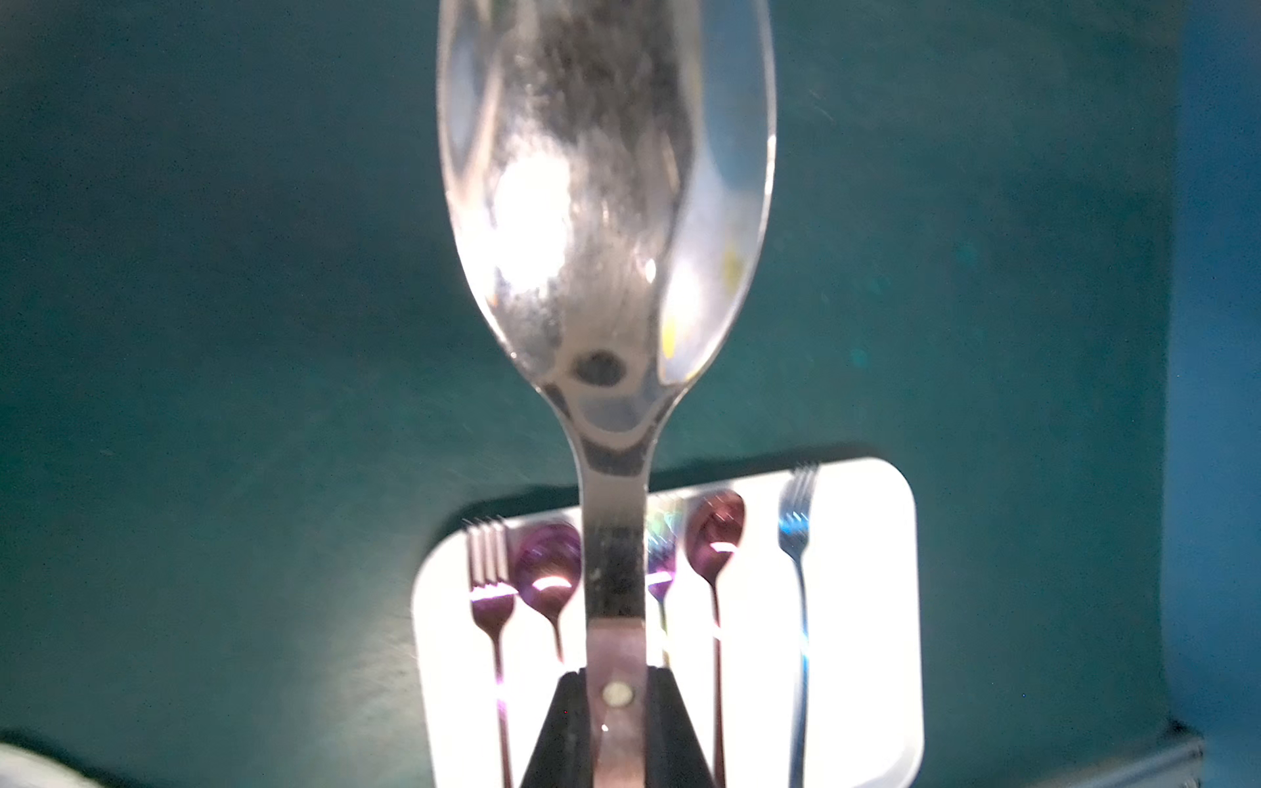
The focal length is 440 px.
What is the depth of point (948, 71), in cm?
30.4
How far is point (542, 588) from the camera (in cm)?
22.9
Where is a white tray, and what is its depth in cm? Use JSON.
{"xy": [864, 737], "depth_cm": 31.0}
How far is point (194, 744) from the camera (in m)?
0.20
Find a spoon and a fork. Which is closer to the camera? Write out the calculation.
Spoon: pixel (549, 551), depth ≈ 22.9 cm
Fork: pixel (795, 502), depth ≈ 28.3 cm
Depths: 22.9 < 28.3
Closer: spoon
